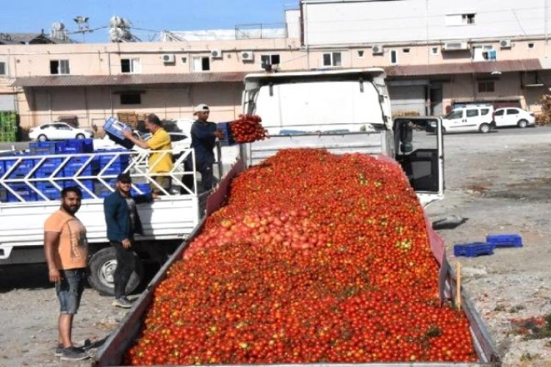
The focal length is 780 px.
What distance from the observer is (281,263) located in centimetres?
667

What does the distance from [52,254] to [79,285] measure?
434 millimetres

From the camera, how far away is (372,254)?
7.06 meters

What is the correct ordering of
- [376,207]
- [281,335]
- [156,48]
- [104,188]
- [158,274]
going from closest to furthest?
[281,335] → [158,274] → [376,207] → [104,188] → [156,48]

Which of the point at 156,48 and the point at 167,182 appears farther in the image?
the point at 156,48

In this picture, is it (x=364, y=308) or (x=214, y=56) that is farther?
(x=214, y=56)

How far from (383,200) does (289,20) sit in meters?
50.4

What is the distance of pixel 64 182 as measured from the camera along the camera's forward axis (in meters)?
9.63

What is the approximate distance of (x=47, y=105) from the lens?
167ft

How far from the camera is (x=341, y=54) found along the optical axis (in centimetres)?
5225

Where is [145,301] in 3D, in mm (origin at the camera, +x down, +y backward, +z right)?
(881, -5809, -974)

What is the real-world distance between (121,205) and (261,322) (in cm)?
372

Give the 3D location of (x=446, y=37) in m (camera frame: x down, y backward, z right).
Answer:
(-9.87, -52.62, 11.56)

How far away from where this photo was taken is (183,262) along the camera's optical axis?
6855 mm

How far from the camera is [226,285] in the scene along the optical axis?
236 inches

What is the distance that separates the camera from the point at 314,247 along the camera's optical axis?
24.1ft

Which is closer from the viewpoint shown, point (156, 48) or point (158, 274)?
point (158, 274)

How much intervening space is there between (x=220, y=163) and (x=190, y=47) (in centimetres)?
4099

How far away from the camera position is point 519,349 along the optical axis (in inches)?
250

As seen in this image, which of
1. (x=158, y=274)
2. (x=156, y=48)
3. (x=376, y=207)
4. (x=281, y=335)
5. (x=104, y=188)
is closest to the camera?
(x=281, y=335)

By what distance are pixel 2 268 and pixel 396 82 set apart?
41.7 meters

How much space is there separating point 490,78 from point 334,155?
44.2m

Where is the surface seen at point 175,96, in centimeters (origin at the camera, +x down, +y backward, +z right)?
(-577, -5156, -665)
